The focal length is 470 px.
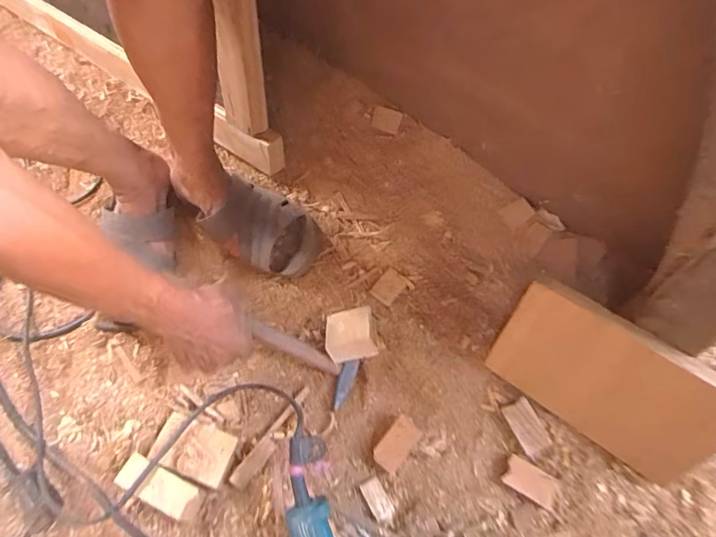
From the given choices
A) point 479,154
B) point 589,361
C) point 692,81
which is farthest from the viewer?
point 479,154

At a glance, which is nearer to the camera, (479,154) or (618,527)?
(618,527)

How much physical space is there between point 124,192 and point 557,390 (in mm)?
636

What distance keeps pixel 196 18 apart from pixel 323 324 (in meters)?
0.40

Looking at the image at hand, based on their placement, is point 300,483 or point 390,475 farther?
point 390,475

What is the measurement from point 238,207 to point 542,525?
57.9cm

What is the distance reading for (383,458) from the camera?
0.56 m

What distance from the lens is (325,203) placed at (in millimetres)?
751

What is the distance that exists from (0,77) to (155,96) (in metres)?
0.15

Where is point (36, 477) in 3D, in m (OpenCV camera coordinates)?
(-0.379, 0.247, 0.549)

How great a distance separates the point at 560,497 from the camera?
542 mm

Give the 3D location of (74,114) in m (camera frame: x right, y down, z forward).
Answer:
(-0.334, -0.182, 0.548)

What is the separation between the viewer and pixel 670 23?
0.38 metres

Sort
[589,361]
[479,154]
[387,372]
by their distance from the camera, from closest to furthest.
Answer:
[589,361] → [387,372] → [479,154]

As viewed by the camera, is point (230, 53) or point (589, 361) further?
point (230, 53)

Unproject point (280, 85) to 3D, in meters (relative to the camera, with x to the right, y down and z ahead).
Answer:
(-0.132, -0.312, 0.796)

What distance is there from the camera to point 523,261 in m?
0.67

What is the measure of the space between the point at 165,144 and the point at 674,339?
823 mm

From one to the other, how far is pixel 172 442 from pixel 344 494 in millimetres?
218

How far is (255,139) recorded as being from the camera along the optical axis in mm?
724

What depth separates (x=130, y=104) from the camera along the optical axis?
0.88m

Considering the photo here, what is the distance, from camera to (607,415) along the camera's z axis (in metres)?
0.53

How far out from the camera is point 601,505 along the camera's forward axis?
0.54 metres
